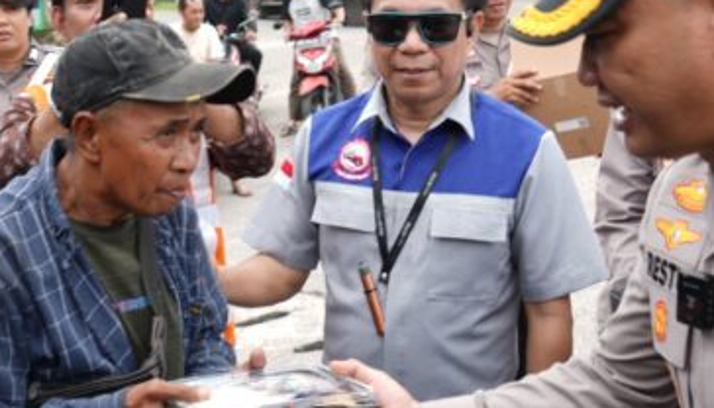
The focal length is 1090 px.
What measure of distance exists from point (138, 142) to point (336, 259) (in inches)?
30.7

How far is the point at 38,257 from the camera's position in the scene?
2.00 meters

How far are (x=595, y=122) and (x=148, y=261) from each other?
7.95 feet

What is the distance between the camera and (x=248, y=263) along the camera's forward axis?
9.54 feet

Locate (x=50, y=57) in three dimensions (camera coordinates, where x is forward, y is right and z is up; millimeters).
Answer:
(3832, -1083, 515)

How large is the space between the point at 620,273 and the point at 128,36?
58.1 inches

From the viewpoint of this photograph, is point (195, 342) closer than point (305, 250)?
Yes

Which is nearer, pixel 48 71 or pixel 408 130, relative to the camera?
pixel 408 130

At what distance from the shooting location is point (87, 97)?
2060mm

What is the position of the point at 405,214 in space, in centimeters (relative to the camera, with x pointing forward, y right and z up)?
(263, 11, -3)

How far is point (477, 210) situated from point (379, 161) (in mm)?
283

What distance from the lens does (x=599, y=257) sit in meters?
2.65

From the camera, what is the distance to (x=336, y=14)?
42.9ft

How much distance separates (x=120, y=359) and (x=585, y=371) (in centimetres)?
89

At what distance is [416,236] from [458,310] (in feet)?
0.66

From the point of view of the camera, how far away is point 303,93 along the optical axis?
1200cm

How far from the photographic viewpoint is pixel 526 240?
259 centimetres

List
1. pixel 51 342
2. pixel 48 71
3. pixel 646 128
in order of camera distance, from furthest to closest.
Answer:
pixel 48 71
pixel 51 342
pixel 646 128

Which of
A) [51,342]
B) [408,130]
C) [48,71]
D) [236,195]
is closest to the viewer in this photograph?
[51,342]

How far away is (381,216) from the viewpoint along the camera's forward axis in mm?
2636

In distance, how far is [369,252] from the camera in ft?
8.73

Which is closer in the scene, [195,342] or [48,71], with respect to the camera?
[195,342]

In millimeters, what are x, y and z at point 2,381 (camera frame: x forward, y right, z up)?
(1958, -640, -321)
